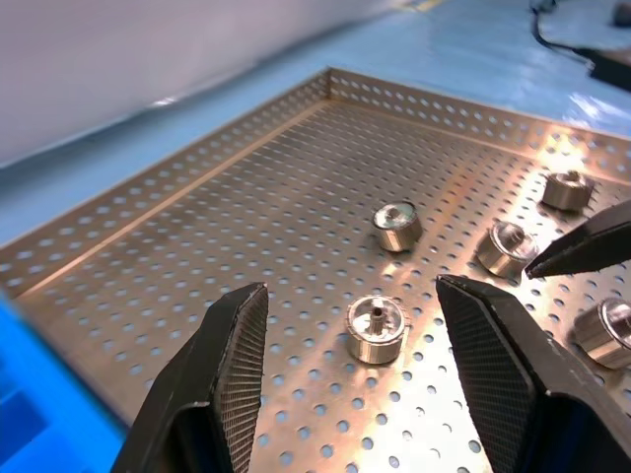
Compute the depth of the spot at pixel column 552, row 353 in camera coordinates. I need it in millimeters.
67 millimeters
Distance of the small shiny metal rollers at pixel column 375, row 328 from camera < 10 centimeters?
No
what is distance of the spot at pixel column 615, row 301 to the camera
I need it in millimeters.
236 millimeters
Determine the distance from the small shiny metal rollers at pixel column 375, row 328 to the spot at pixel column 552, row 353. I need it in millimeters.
169 millimeters
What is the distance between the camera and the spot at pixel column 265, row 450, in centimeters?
20.6 centimeters
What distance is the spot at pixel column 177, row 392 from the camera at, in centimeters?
6.4 centimeters
